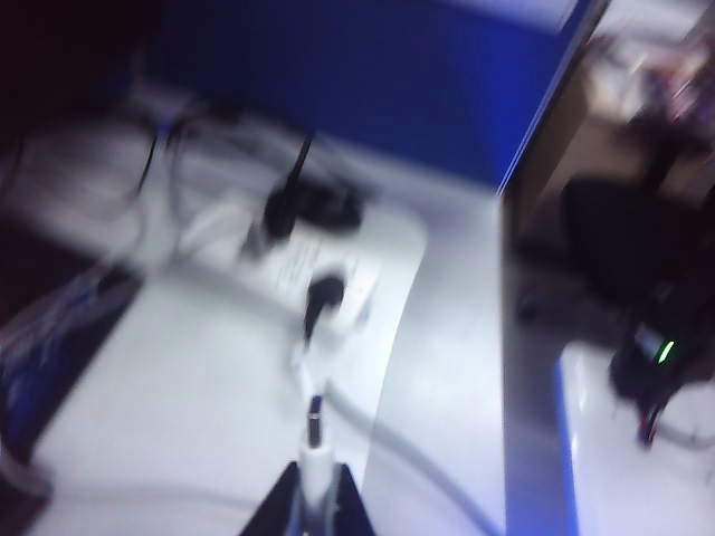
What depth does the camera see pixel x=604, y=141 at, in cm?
148.1
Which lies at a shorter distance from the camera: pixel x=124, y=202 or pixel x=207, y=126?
pixel x=124, y=202
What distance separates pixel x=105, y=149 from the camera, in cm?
59.0
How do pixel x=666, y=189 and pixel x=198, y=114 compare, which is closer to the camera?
pixel x=198, y=114
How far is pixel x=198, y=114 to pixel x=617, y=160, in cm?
126.5
